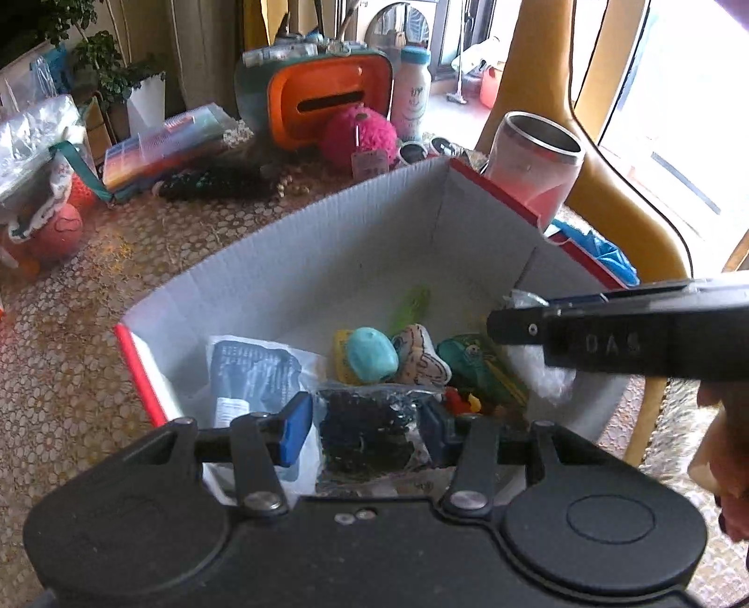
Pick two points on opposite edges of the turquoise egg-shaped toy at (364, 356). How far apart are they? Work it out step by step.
Actual span ≈ 3.1 cm
Edges: (349, 364), (391, 343)
Span in pixels = √((391 − 349)² + (364 − 343)²) = 47 px
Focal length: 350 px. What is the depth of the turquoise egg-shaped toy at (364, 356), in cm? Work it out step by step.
Depth = focal length × actual span / span in pixels = 350 × 3.1 / 47 = 23.1 cm
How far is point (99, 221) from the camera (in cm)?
36.3
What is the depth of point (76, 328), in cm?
27.3
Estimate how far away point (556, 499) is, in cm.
5.6
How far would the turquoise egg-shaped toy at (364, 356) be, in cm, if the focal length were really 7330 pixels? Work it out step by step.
Depth = focal length × actual span / span in pixels = 7330 × 3.1 / 47 = 483.5 cm
